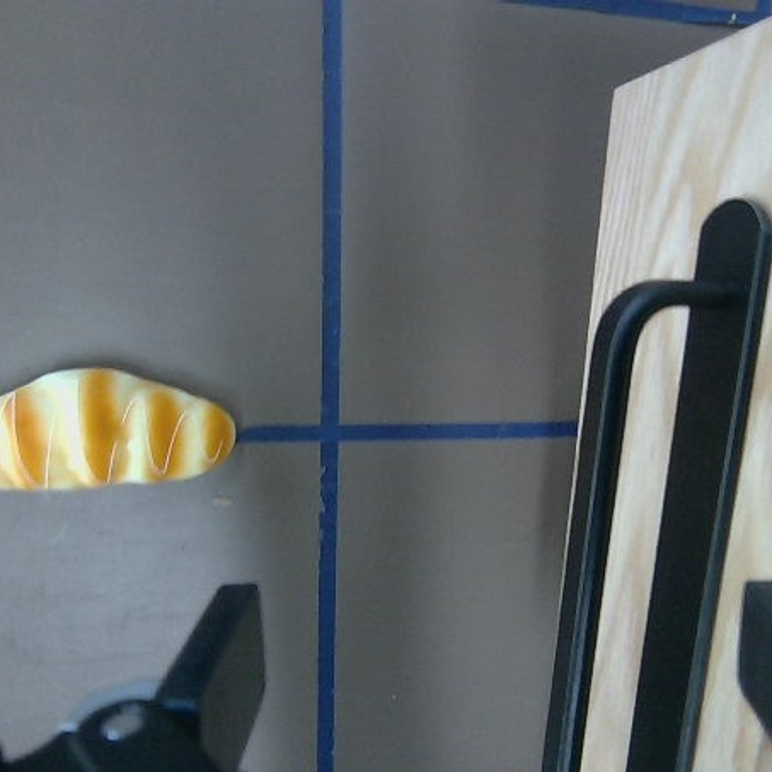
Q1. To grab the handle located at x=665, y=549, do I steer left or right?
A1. right

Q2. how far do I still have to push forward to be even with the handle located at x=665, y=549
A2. 64 millimeters

